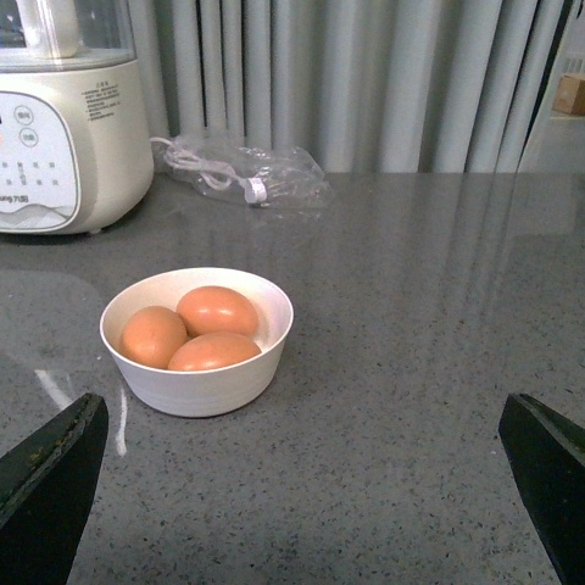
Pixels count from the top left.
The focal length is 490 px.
Would the gripper have to move left or right to meet the bowl seen at (212, 393)? Format: JSON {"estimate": "left"}
Is the egg seen at (218, 350) on the left or right of the gripper as seen in the photo? Format: JSON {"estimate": "left"}
how far r the fingers from the white blender seen at (31, 115)
Measure in m. Format: JSON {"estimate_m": 0.423}
What's the camera's distance to the egg seen at (218, 350)? Measure in m. Format: JSON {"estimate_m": 0.273}
Tell me the along-axis distance from the gripper's tips to the bowl seen at (212, 393). Measure in m. Format: JSON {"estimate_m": 0.129}
